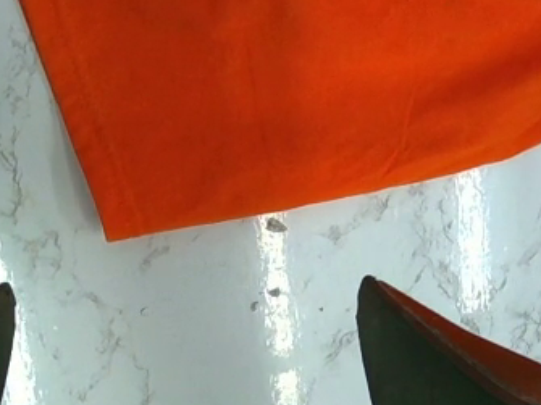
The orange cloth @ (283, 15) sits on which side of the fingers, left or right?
Looks like right.

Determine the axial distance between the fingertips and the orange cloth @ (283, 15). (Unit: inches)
Still 6.2in.

